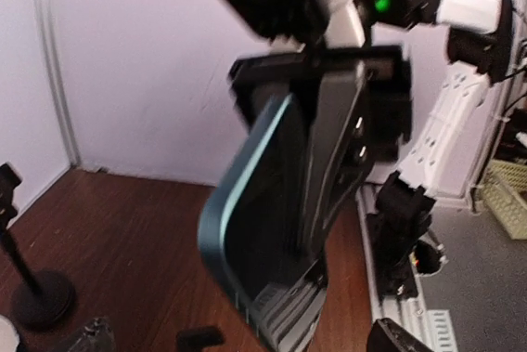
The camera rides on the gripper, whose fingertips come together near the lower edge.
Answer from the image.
| the small stand @ (43, 299) side-to-side offset from the jaws | 0.297 meters left |
| the phone @ (250, 224) side-to-side offset from the jaws | 0.002 meters right |
| Up or down in image to aim the fingers at the phone @ (250, 224) | Up |
| the small stand @ (43, 299) ahead of fingertips along the tool axis | 0.209 meters |
